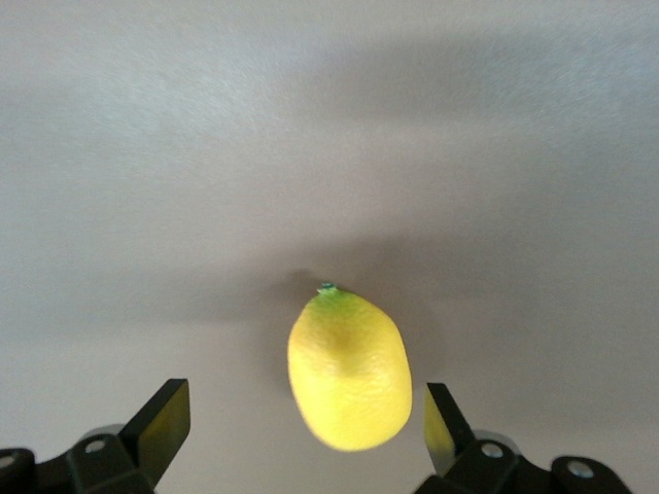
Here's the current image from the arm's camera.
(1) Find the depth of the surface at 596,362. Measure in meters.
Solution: 0.238 m from the camera.
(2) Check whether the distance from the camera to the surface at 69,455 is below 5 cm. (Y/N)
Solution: N
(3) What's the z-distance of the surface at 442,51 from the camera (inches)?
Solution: Maybe 7.1 in.
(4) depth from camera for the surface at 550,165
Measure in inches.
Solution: Maybe 7.8 in.
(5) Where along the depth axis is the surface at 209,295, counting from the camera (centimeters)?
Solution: Somewhere near 22.8 cm.
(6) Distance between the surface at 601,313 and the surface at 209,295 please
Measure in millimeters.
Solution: About 224 mm.
